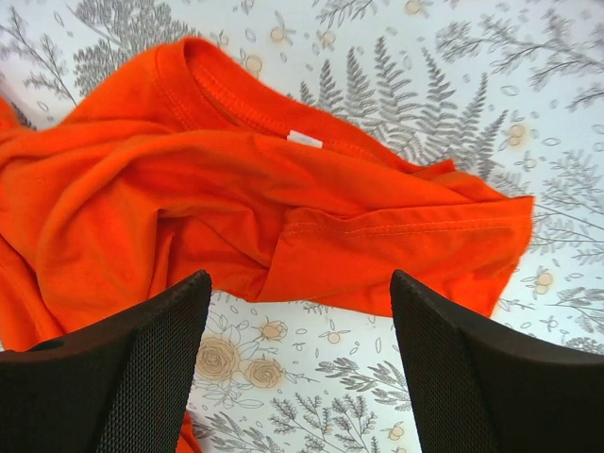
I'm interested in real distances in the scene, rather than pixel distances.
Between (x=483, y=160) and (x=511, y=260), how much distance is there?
69 mm

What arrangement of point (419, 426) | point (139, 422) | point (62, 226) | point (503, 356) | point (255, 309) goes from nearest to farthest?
point (503, 356) < point (139, 422) < point (419, 426) < point (62, 226) < point (255, 309)

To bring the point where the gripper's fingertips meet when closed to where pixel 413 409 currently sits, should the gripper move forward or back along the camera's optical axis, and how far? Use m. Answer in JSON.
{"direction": "back", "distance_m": 0.030}

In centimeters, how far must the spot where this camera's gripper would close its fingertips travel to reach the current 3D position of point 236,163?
10.2

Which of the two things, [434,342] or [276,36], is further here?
[276,36]

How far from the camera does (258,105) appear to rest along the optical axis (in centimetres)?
24.4

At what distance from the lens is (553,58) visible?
0.771 ft

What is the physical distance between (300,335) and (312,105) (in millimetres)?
170

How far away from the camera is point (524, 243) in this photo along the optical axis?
231 millimetres

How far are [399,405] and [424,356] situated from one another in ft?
0.721

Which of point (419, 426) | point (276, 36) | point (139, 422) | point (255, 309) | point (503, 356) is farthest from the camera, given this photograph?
point (255, 309)

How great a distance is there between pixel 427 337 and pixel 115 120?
0.748ft

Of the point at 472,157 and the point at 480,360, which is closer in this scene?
the point at 480,360

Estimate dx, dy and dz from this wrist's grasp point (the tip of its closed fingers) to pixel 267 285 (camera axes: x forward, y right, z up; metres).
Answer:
(0.098, -0.022, -0.017)

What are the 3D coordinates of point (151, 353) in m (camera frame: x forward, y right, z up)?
(0.093, -0.038, -0.031)

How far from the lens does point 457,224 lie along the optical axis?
0.227m

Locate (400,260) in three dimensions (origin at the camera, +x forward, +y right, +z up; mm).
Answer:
(240, 64, -19)

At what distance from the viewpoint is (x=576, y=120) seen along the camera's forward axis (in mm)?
242

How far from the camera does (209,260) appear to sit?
10.25 inches

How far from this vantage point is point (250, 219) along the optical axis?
249mm

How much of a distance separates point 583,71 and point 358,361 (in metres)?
0.253

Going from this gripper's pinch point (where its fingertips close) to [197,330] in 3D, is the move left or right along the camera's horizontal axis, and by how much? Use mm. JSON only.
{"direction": "left", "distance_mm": 36}

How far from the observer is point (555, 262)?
264 millimetres

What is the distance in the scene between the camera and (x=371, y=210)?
237 mm

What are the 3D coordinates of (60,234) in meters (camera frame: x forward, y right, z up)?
(0.218, -0.143, -0.002)

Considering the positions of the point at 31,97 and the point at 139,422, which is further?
the point at 31,97

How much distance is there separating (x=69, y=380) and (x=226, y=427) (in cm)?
28.8
